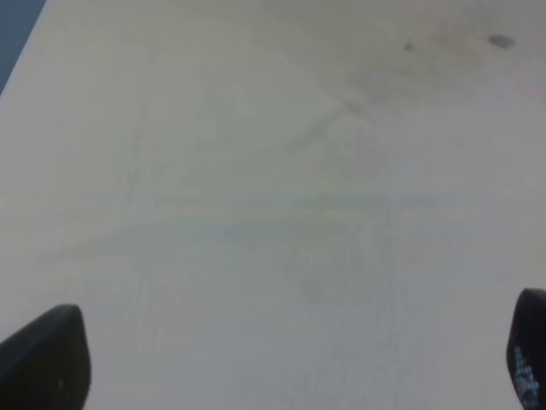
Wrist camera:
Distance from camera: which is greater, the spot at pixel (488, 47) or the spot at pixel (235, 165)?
the spot at pixel (488, 47)

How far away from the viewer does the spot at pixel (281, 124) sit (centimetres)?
44.2 cm

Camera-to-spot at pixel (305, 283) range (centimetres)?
36.7 cm

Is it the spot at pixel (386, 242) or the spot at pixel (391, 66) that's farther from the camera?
the spot at pixel (391, 66)

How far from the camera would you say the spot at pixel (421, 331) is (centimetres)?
35.2 cm

